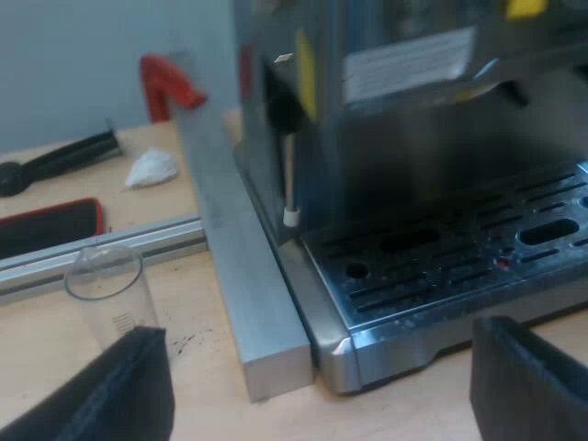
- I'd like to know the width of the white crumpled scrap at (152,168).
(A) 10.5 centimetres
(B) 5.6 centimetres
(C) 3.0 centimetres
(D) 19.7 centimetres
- B
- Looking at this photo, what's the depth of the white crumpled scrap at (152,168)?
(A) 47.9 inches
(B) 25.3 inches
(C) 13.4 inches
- B
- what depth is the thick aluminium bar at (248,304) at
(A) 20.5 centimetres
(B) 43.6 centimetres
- B
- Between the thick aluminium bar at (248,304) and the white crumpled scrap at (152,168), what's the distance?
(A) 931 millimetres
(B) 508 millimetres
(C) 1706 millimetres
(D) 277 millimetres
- D
